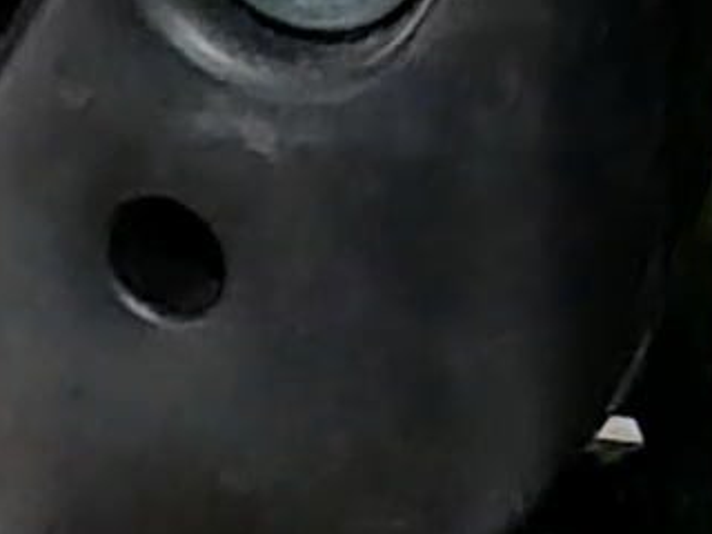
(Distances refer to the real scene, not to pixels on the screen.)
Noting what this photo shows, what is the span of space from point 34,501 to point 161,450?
0.114 feet

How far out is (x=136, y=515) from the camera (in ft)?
1.007

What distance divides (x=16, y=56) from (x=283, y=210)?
0.175 ft

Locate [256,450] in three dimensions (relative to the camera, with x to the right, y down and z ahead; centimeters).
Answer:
(-1.7, 3.2, 29.0)

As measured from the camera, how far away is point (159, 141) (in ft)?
0.896

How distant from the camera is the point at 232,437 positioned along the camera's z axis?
0.291 m

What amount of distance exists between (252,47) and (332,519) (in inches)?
3.28

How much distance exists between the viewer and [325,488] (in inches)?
11.35

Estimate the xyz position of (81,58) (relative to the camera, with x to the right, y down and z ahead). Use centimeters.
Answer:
(-4.5, -3.4, 27.2)

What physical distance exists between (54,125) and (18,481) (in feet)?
0.251

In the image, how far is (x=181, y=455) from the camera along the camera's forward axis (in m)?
0.296

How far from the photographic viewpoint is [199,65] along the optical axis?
0.264m

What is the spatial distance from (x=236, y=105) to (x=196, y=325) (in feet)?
0.140

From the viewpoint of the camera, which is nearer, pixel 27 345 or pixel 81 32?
pixel 81 32

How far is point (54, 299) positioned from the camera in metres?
0.297

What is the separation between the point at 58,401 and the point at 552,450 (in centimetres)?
9.1

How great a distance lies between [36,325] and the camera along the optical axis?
0.981ft

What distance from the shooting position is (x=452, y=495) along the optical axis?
28.4cm

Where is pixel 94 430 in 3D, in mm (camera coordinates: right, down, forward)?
(-48, 30, 303)
